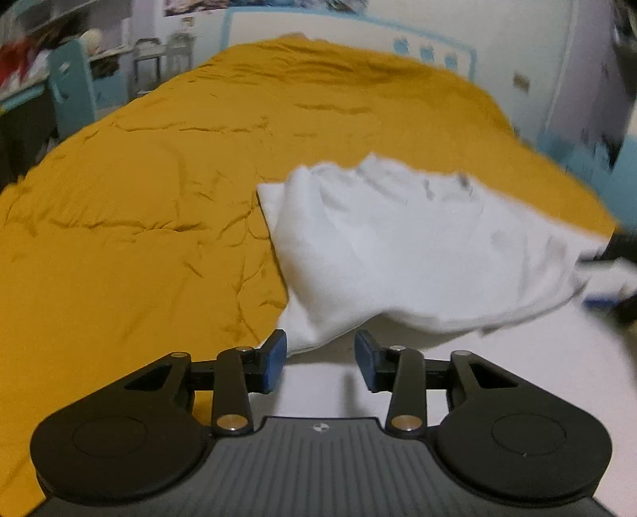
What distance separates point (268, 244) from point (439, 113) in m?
1.26

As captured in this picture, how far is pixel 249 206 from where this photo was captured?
1.120 ft

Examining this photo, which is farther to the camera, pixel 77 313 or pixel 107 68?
pixel 107 68

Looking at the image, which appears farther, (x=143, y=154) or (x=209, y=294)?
(x=143, y=154)

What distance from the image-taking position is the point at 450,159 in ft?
2.08

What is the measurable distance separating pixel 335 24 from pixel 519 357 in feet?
6.18

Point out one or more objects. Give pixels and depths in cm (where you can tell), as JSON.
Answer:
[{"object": "yellow bedspread", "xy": [139, 206], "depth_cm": 30.7}, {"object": "sweatshirt", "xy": [418, 246]}, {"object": "blue chair", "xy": [72, 87]}]

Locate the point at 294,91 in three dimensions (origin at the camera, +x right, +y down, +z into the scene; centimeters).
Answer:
(-11.2, -68.6, 101.8)

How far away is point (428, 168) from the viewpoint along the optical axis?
55.0 centimetres

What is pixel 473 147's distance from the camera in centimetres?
79.0

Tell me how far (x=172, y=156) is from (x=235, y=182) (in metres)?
0.15

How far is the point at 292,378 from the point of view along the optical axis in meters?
0.18

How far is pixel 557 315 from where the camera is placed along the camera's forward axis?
270 mm

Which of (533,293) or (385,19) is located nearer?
(533,293)

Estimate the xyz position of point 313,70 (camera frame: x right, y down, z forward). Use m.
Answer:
(-0.045, -0.915, 1.174)

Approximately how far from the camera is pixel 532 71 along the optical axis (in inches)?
55.39

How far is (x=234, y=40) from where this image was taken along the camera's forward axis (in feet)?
4.45

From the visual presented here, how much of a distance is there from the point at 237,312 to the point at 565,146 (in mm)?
2361
